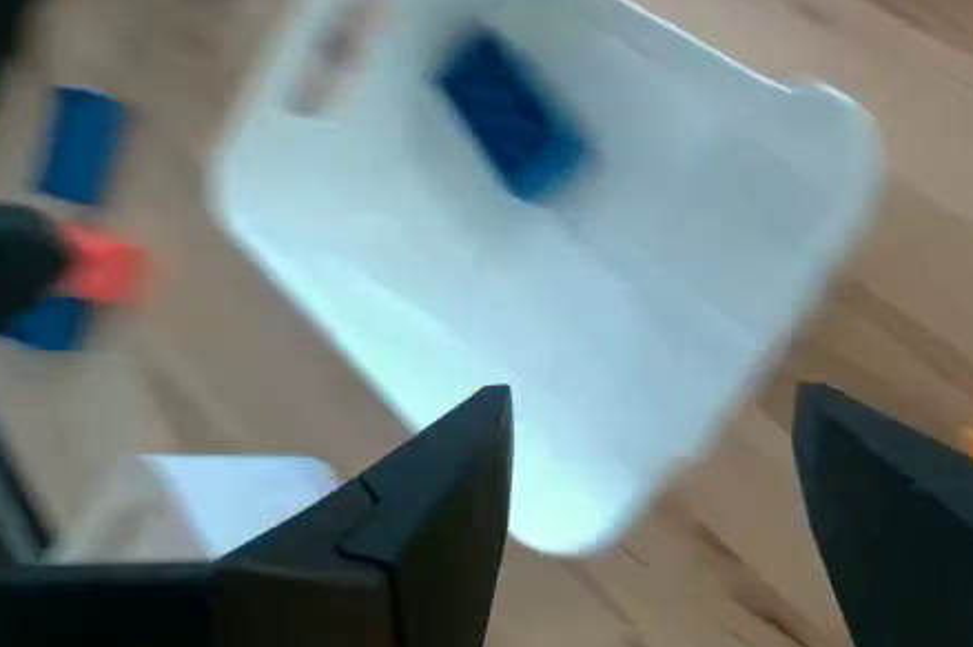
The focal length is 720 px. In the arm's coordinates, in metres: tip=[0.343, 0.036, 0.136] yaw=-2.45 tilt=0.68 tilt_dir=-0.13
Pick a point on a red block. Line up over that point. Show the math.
Red block: pixel (103, 278)
Going straight down, the gripper lands at: (832, 395)
Gap right in the image ≈ -0.375 m
Gap up in the image ≈ 0.058 m
Image right, in the arm's axes = (cos(yaw), sin(yaw)) = (cos(-2.45), sin(-2.45)) = (-0.770, -0.638)
Image up, in the arm's axes = (-sin(yaw), cos(yaw)) = (0.638, -0.770)
Move = gap right × image right + gap up × image up = -0.375 × (-0.770, -0.638) + 0.058 × (0.638, -0.770) = (0.326, 0.195) m
New position = tip + move = (0.343, 0.036) + (0.326, 0.195) = (0.669, 0.231) m
Length of the move = √(0.326² + 0.195²) = 0.380 m
Already lined up (within 0.02 m)? 0.380 ≥ 0.02, so no
